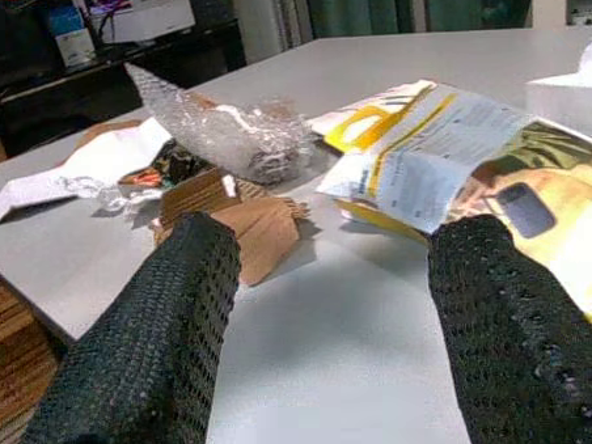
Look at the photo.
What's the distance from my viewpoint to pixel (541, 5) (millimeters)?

1063 mm or so.

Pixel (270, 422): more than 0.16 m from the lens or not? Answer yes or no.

yes

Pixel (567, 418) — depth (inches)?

Estimated at 2.3 in.

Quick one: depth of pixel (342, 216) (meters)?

Estimated at 0.337 m.

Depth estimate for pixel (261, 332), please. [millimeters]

It's 258 mm away.

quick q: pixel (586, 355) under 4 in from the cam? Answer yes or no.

yes

